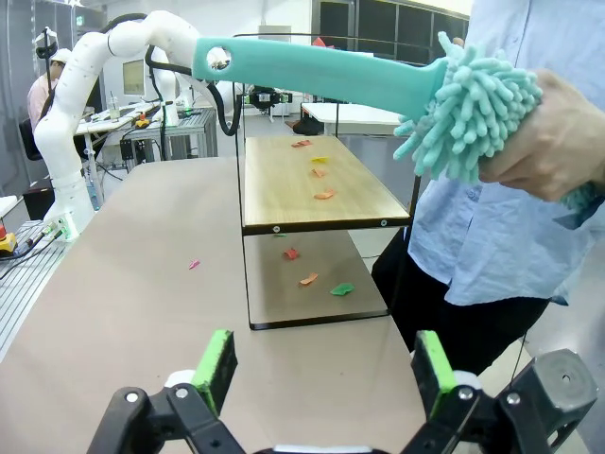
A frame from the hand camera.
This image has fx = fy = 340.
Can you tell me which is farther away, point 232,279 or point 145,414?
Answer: point 232,279
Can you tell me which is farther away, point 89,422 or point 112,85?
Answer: point 112,85
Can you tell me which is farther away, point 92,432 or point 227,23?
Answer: point 227,23
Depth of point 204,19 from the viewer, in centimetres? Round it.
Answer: 374
